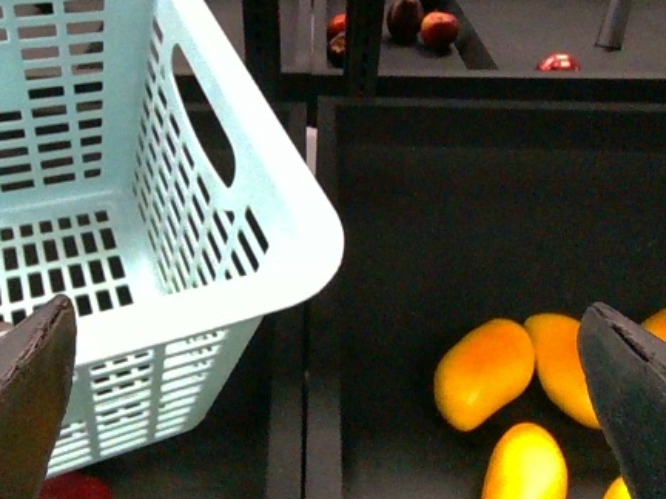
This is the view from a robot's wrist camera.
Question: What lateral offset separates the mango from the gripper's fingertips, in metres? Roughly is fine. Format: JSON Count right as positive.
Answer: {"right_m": 0.17}

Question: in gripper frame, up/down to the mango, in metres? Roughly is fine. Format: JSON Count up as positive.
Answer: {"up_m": -0.34}

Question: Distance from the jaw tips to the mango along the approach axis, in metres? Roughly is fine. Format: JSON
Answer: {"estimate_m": 0.19}

